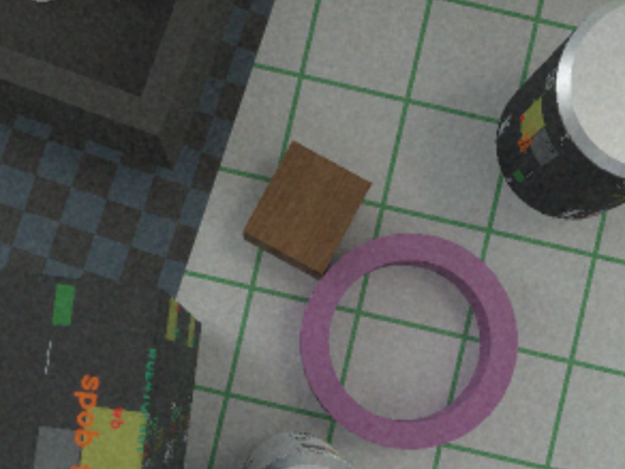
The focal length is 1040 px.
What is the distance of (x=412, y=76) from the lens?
52.7 centimetres

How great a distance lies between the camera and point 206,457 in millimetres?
497

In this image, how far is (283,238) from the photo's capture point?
1.574 ft

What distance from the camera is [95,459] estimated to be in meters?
0.28
